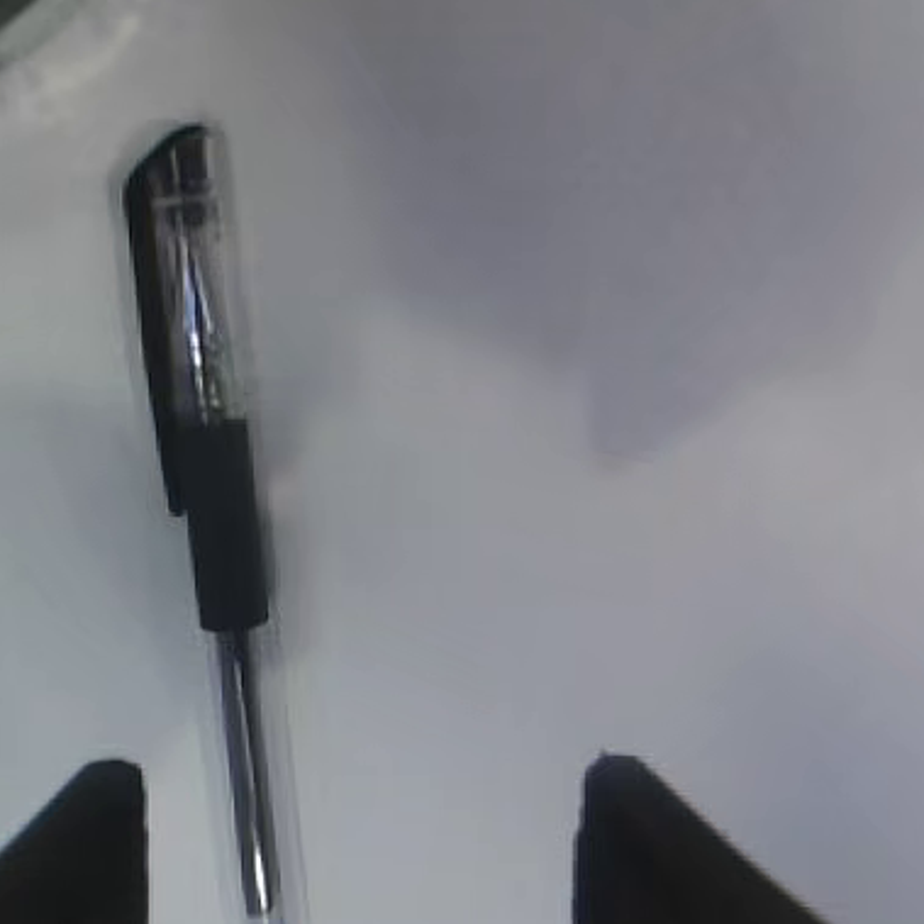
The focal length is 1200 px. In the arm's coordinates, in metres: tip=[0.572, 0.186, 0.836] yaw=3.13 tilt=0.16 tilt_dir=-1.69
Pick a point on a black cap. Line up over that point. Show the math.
Black cap: at (213, 593)
Going straight down, the gripper lands at: (352, 661)
Error right in the picture ≈ -0.020 m
Error up in the picture ≈ 0.012 m
Picture right, in the arm's axes = (cos(yaw), sin(yaw)) = (cos(3.13), sin(3.13)) = (-1.000, 0.012)
Picture up, in the arm's axes = (-sin(yaw), cos(yaw)) = (-0.012, -1.000)
Move = error right × picture right + error up × picture up = -0.020 × (-1.000, 0.012) + 0.012 × (-0.012, -1.000) = (0.020, -0.012) m
Goal = tip + move = (0.572, 0.186) + (0.020, -0.012) = (0.592, 0.174) m
Distance to move = √(0.020² + (-0.012)²) = 0.023 m
Lined up before the move (within 0.02 m)? 0.023 ≥ 0.02, so no
